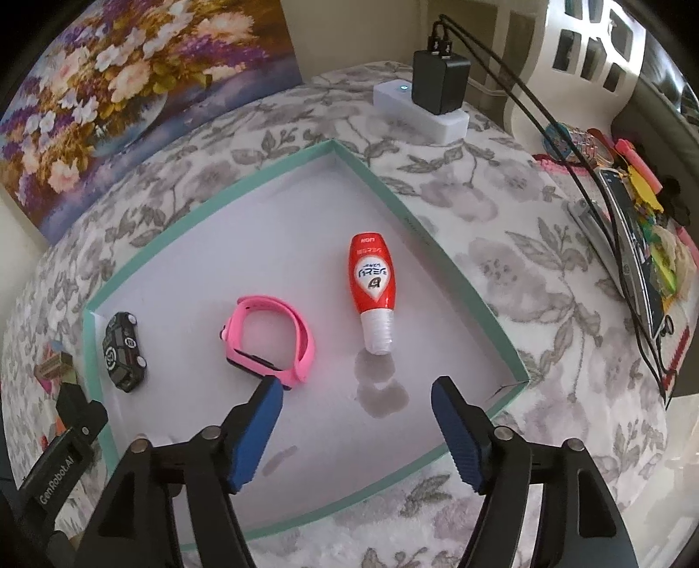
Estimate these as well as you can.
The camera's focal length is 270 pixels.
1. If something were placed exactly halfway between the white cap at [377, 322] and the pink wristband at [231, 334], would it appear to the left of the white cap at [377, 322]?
yes
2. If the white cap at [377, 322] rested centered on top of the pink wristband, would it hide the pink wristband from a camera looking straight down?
no
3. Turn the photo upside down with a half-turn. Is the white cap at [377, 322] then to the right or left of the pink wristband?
left
